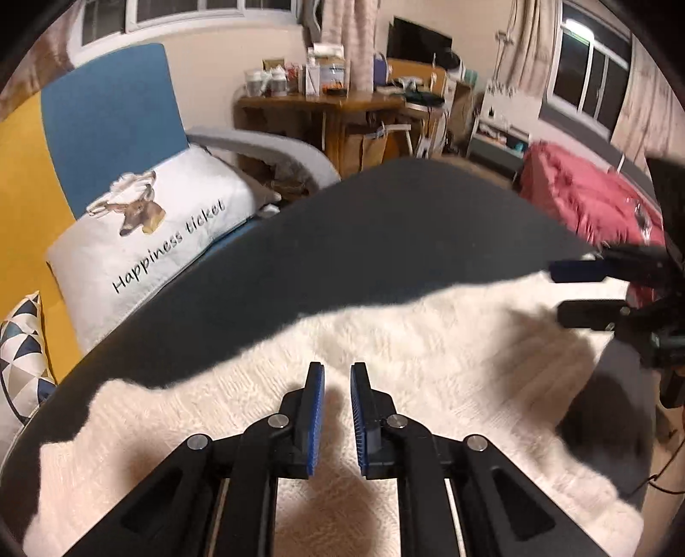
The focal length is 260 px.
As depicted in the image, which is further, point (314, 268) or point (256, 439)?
point (314, 268)

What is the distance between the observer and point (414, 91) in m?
1.068

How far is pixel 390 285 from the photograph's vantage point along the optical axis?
21.4 centimetres

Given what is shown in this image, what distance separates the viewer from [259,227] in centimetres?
26.1

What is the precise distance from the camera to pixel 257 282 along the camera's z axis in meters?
0.212

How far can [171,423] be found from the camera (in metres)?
0.125

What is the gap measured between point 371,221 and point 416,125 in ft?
4.678

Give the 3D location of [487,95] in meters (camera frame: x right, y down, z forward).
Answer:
(1.319, -1.779, 1.495)

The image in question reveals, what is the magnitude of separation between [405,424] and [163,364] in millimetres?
170

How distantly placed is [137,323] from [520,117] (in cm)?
266.6

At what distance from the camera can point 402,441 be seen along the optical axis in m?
0.068

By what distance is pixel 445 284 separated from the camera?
21.7cm

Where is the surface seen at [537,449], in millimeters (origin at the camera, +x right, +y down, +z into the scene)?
(130, 98, 113)

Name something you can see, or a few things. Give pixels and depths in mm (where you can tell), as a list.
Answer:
- red blanket [587,206]
- cream knitted sweater [428,356]: 165 mm
- white deer cushion [154,232]: 396 mm
- round dark table [385,232]: 262 mm
- cluttered wooden desk [334,112]: 667 mm

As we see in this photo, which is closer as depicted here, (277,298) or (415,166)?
(277,298)

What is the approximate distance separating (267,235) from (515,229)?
32.3 centimetres

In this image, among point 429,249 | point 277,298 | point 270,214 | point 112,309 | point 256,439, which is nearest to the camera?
point 256,439

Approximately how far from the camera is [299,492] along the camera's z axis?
0.106m
